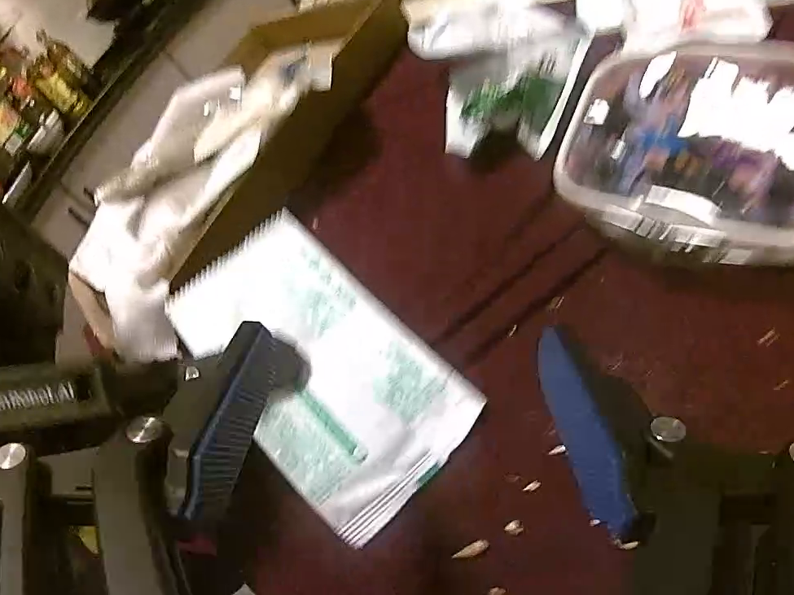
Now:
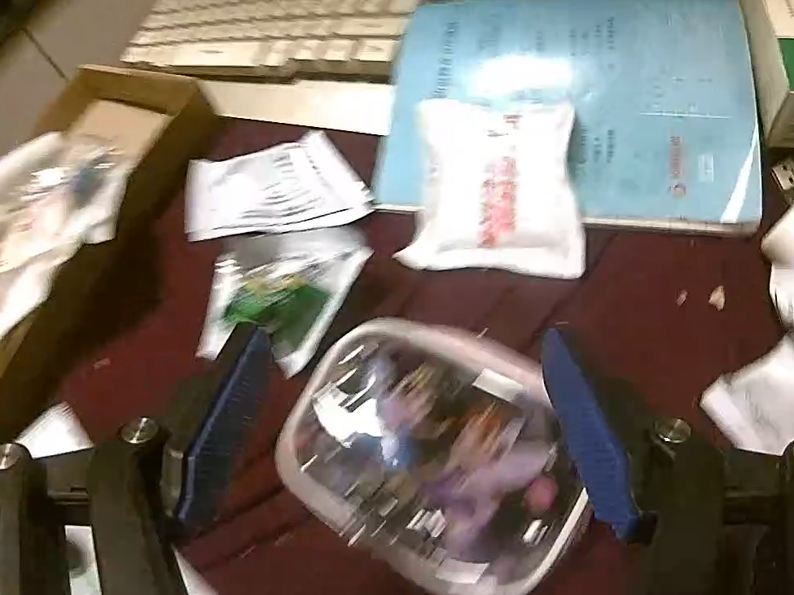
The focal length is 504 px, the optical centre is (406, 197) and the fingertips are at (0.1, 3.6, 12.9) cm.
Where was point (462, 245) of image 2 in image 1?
[668, 29]
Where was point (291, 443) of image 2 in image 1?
[566, 165]
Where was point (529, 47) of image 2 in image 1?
out of view
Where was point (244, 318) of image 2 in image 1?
[487, 110]
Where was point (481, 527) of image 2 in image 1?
[770, 177]
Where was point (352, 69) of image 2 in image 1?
out of view
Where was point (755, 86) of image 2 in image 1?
out of view
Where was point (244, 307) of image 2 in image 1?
[482, 104]
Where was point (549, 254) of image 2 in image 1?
[739, 21]
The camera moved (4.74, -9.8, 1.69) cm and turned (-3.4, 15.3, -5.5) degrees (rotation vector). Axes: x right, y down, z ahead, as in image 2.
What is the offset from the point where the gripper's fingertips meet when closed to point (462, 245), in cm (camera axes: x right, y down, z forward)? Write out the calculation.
Same point in image 1: (668, 29)
Lens distortion: too large to triangulate
Depth by eye ≈ 19.9 cm
Right of the camera = (x - centre x) * depth / focal length = (462 - 406) * 19.9 / 504 = 2.2 cm
Down from the camera = (y - centre y) * depth / focal length = (245 - 197) * 19.9 / 504 = 1.9 cm
Offset = (right, down, depth) - fingertips = (2.2, 1.9, 19.9) - (0.1, 3.6, 12.9) = (2.1, -1.7, 7.0) cm
Between the fingers? no
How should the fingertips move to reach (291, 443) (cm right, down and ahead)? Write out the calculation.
Same point in image 1: (566, 165)
Lens distortion: too large to triangulate
Depth by eye ≈ 15.0 cm
Right of the camera ≈ -3.8 cm
Down from the camera ≈ 8.1 cm
Offset = (right, down, depth) - fingertips = (-3.8, 8.1, 15.0) - (0.1, 3.6, 12.9) = (-3.9, 4.5, 2.1) cm
Between the fingers? no
